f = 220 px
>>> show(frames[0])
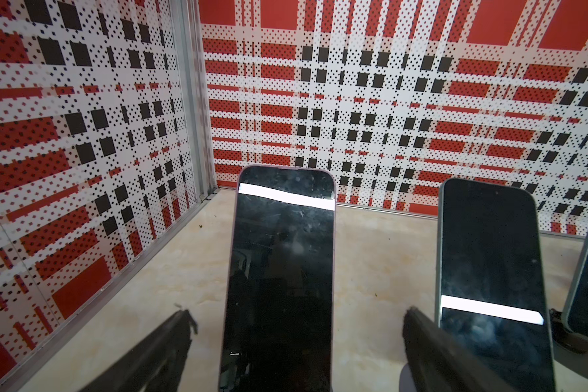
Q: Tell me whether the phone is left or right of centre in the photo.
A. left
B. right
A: B.
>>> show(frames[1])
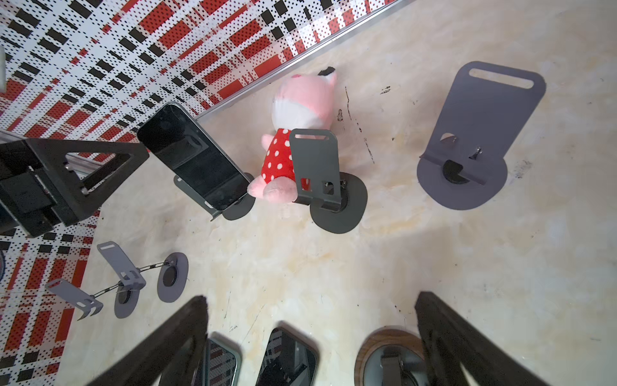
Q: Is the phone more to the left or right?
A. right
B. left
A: B.
